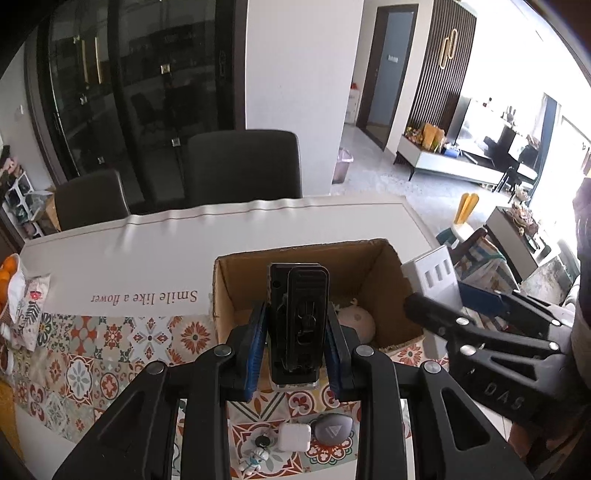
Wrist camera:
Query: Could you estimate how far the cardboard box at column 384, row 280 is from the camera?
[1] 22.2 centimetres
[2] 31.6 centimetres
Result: 2
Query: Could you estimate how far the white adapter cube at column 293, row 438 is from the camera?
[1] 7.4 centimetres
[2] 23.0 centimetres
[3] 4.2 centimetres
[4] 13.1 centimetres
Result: 2
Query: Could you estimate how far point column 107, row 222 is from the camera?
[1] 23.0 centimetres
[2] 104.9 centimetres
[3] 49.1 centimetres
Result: 3
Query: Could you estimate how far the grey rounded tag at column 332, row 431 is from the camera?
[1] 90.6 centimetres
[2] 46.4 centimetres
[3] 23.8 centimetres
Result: 3
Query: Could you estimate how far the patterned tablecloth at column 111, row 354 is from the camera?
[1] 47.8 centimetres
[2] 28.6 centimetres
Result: 2
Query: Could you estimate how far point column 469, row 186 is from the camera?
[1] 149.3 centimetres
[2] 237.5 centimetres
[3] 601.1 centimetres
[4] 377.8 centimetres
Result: 2
